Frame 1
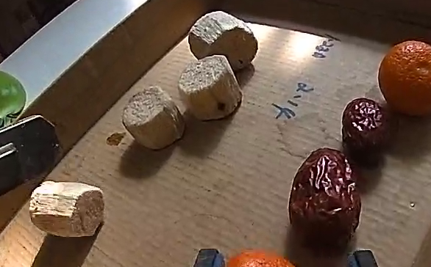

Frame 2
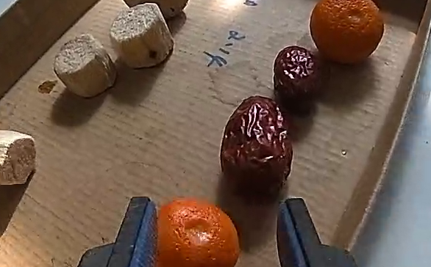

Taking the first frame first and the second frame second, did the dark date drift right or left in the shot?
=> left
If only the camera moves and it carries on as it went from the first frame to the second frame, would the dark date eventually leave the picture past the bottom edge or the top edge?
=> the top edge
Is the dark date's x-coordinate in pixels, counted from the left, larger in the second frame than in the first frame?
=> no
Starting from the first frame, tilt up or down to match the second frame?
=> down
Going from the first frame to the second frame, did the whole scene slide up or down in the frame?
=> up
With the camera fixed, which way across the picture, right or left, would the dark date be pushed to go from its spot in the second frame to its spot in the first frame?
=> right
